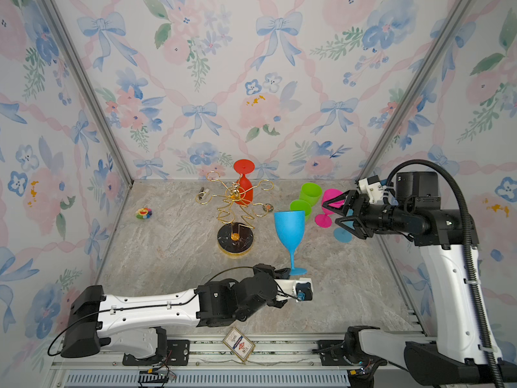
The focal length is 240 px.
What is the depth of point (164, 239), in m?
1.022
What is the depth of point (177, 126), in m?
1.030
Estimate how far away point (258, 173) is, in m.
1.244
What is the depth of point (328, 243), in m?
1.012
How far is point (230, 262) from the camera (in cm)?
95.5
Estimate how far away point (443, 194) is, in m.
0.786
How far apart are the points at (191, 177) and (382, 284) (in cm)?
95.3
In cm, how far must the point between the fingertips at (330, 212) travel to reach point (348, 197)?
9.4
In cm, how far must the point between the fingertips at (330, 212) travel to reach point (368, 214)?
11.1
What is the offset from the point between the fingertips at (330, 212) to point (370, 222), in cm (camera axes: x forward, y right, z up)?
-10.3, 4.9, -2.0
